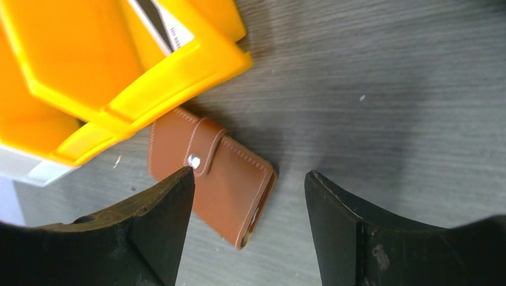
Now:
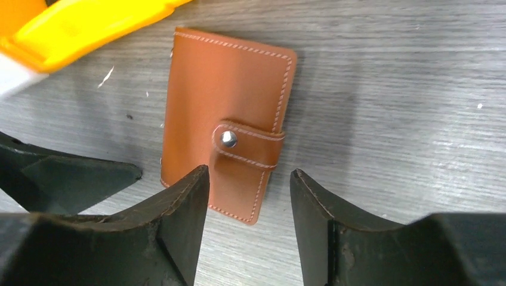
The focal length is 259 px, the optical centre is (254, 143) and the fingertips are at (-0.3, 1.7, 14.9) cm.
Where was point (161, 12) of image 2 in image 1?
[131, 131]
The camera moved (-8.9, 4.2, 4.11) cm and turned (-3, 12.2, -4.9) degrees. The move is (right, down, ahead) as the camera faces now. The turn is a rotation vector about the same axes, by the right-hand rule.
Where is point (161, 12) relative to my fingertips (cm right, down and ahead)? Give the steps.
In image 1: (131, 131)
Lens distortion: small
Without the rotation = (131, 131) rotated by (3, -12.2, 4.9) degrees = (56, 100)
Disparity in x = 56 − 161 = -105 px
Pixels from centre = 56 − 254 = -198 px
Depth = (focal length × move right − pixels from centre × move ahead) / disparity = (259 × (-8.9) − (-198) × 4.11) / (-105) = (-2305.1 − (-813.78)) / (-105) = -1491.32 / (-105) = 14.2 cm
Right of the camera = (x − centre x) × depth / focal length = (161 − 254) × 14.2 / 259 = -5.1 cm
Down from the camera = (y − centre y) × depth / focal length = (12 − 143) × 14.2 / 259 = -7.2 cm
Offset = (right, down, depth) − fingertips = (-5.1, -7.2, 14.2) − (-0.3, 1.7, 14.9) = (-4.8, -8.9, -0.7) cm
Would the fingertips close on that exact spot? no
